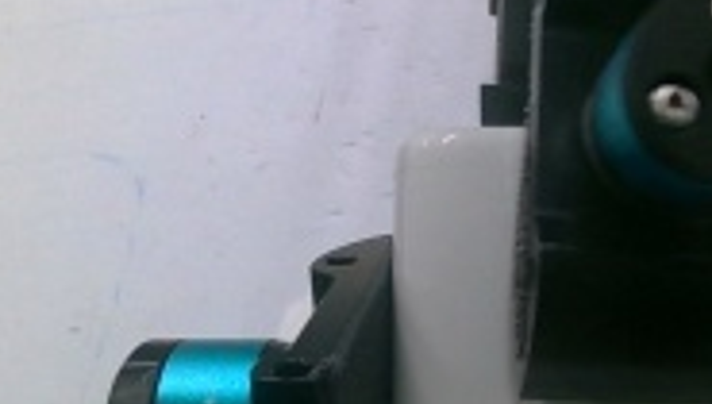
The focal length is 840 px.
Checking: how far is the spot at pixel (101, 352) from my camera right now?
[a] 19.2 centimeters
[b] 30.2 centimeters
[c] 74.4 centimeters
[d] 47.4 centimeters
[b] 30.2 centimeters
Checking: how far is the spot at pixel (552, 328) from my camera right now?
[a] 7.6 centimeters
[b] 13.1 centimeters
[a] 7.6 centimeters
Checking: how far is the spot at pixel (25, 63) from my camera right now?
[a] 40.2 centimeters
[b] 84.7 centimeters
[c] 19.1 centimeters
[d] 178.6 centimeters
[a] 40.2 centimeters
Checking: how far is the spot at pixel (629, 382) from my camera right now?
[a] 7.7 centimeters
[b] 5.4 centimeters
[a] 7.7 centimeters
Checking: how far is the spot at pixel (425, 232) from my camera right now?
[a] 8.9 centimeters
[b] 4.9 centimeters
[a] 8.9 centimeters
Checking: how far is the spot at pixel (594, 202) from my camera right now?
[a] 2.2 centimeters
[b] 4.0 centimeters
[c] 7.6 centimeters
[c] 7.6 centimeters
